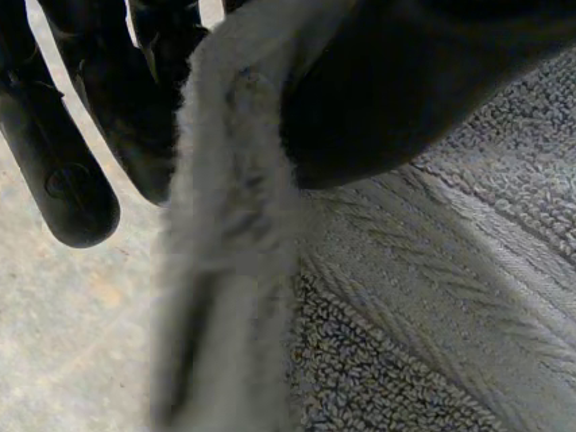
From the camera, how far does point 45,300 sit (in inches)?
19.08

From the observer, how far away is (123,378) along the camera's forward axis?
51.4 centimetres

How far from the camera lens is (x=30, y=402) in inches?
18.87

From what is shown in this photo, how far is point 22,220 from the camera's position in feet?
1.56

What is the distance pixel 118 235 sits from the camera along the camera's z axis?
1.676ft

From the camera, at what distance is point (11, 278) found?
473 millimetres

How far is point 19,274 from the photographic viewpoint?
18.71 inches

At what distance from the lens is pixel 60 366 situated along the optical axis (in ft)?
1.61

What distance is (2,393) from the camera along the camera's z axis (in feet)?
1.54
